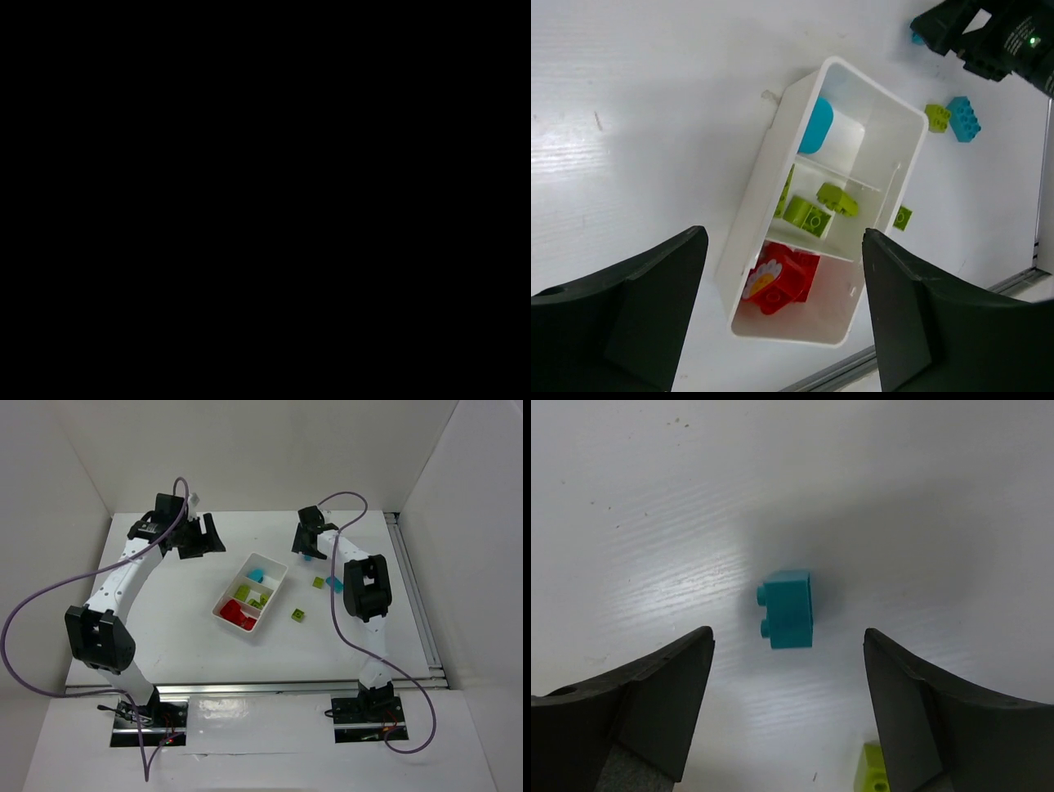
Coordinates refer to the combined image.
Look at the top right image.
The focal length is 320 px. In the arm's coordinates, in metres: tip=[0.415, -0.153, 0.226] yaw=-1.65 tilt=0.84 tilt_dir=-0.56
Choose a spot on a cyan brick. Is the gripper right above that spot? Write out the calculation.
Cyan brick: at (815, 127)
Going straight down, the gripper lands at: (696, 185)
Gap right in the picture ≈ 0.119 m
Gap up in the picture ≈ 0.061 m
Picture right, in the arm's axes = (cos(yaw), sin(yaw)) = (cos(-1.65), sin(-1.65)) = (-0.079, -0.997)
Picture up, in the arm's axes = (-sin(yaw), cos(yaw)) = (0.997, -0.079)
Move = gap right * picture right + gap up * picture up = 0.119 * (-0.079, -0.997) + 0.061 * (0.997, -0.079) = (0.051, -0.123) m
Target = tip + move = (0.415, -0.153) + (0.051, -0.123) = (0.466, -0.276) m
Distance to move = sqrt(0.051^2 + (-0.123)^2) = 0.133 m
Lined up (within 0.02 m)? 0.133 >= 0.02, so no
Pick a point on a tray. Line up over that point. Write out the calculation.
Tray: at (764, 176)
Going straight down, the gripper lands at: (696, 185)
Gap right in the picture ≈ 0.057 m
Gap up in the picture ≈ 0.012 m
Picture right, in the arm's axes = (cos(yaw), sin(yaw)) = (cos(-1.65), sin(-1.65)) = (-0.079, -0.997)
Picture up, in the arm's axes = (-sin(yaw), cos(yaw)) = (0.997, -0.079)
Move = gap right * picture right + gap up * picture up = 0.057 * (-0.079, -0.997) + 0.012 * (0.997, -0.079) = (0.007, -0.058) m
Target = tip + move = (0.415, -0.153) + (0.007, -0.058) = (0.422, -0.211) m
Distance to move = sqrt(0.007^2 + (-0.058)^2) = 0.058 m
Already lined up (within 0.02 m)? 0.058 >= 0.02, so no
